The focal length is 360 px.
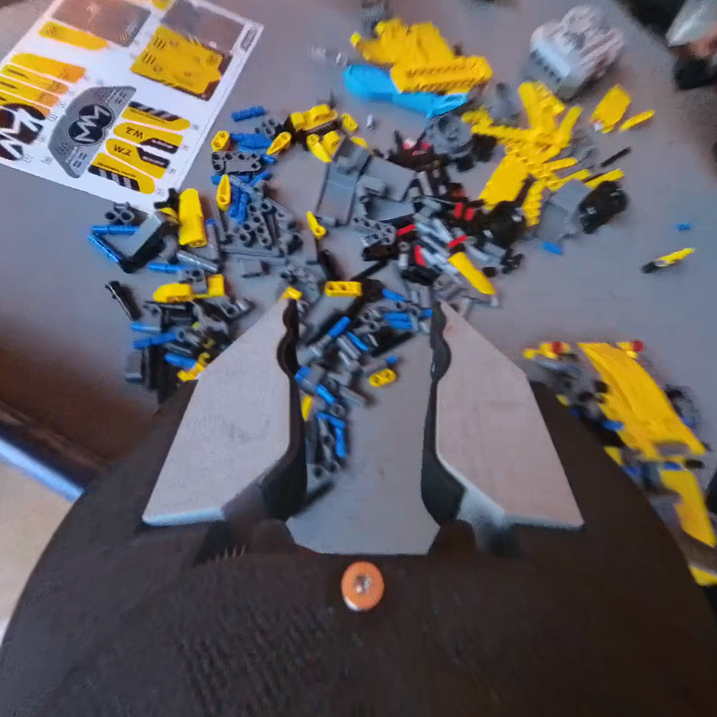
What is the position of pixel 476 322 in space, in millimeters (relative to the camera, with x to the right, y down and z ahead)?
(85, -28, 253)

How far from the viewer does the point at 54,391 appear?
0.623ft

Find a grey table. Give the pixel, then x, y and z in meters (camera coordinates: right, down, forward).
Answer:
(608, 307), at (0.202, -0.043, 0.281)

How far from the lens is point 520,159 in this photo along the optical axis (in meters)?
0.287

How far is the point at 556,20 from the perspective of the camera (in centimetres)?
35.5

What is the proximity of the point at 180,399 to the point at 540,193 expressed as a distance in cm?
30.5

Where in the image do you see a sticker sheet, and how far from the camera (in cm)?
[92, 81], 23.0 cm

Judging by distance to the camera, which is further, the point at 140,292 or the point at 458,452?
the point at 140,292

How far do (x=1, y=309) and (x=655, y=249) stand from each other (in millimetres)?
474

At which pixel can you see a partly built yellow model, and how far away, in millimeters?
[631, 418], 199 millimeters

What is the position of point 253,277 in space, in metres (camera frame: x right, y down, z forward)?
(-0.066, -0.053, 0.224)

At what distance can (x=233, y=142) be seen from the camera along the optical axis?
243mm

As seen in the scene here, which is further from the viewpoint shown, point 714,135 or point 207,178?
point 714,135

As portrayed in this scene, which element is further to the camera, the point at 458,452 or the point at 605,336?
the point at 605,336

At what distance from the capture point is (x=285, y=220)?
223 millimetres

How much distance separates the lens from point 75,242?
8.15 inches

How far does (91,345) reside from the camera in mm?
198

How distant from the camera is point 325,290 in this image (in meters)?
0.229

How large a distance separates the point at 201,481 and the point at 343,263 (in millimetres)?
194

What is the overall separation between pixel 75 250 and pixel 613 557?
27.0 cm
